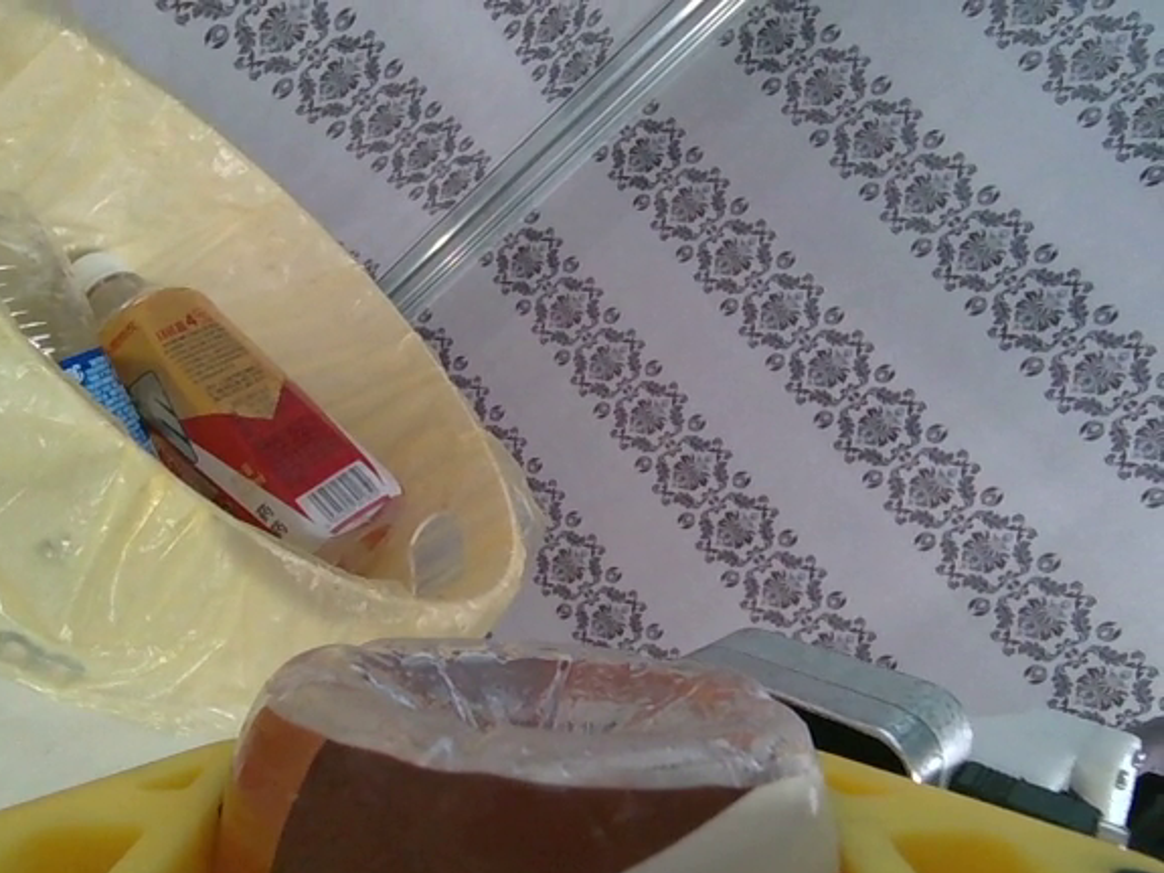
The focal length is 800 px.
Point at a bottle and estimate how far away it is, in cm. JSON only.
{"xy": [239, 434], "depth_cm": 31.8}
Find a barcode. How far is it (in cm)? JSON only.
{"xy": [343, 497], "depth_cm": 32.0}
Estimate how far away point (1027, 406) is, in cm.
57.3
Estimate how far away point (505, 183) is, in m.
0.700
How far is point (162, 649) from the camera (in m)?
0.191
